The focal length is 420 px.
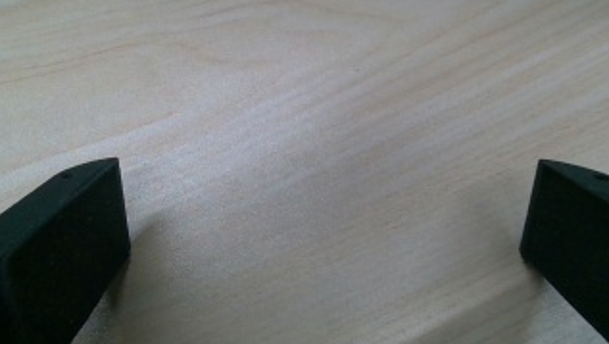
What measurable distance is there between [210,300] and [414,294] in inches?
2.44

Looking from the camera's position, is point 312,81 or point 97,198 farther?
point 312,81

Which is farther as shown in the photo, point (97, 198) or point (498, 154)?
point (498, 154)

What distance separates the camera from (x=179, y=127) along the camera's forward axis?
152mm

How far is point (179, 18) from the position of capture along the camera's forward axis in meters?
0.17

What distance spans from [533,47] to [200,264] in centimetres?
15.7

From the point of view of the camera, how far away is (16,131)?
0.487ft

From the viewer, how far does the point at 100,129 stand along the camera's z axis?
150mm

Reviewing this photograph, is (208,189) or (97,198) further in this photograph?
(208,189)

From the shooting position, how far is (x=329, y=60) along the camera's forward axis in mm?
168

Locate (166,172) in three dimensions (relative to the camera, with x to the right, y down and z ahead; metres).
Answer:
(-0.048, 0.000, 0.144)

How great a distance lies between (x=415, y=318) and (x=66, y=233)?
98 mm

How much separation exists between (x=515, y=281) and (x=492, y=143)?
0.162 feet

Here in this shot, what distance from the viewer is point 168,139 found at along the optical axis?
15.0cm

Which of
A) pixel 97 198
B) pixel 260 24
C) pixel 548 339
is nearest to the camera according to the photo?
pixel 97 198

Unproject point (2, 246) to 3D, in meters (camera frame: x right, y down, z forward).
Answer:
(-0.045, 0.011, 0.060)

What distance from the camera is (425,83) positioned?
0.16 meters

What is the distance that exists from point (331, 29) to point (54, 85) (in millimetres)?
114

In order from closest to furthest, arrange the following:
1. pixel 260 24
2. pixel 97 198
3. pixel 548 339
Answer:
pixel 97 198 → pixel 548 339 → pixel 260 24

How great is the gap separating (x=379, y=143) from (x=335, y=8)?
68 millimetres

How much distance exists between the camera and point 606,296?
8.2 centimetres

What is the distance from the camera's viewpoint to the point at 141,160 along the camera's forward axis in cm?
14.5

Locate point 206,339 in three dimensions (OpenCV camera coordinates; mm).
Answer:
(-29, 48, 122)
